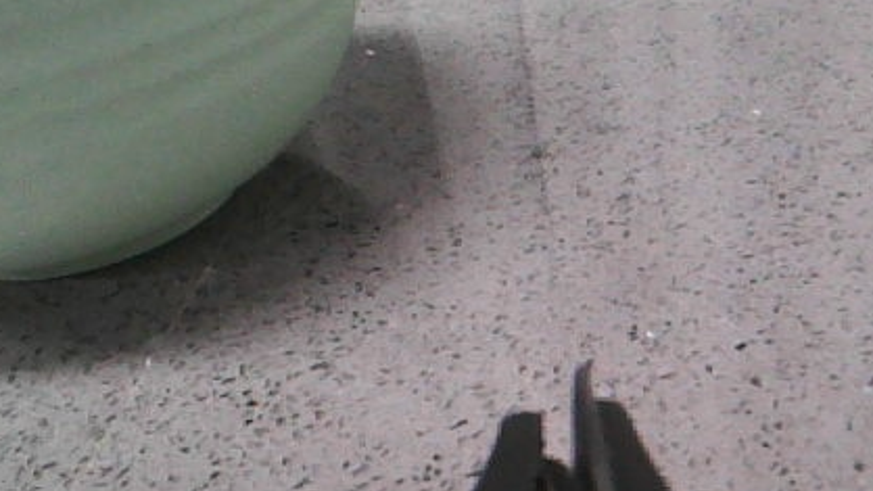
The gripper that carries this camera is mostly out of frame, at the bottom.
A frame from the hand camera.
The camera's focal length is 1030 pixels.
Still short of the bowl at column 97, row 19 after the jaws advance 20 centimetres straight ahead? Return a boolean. false
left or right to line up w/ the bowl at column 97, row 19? left
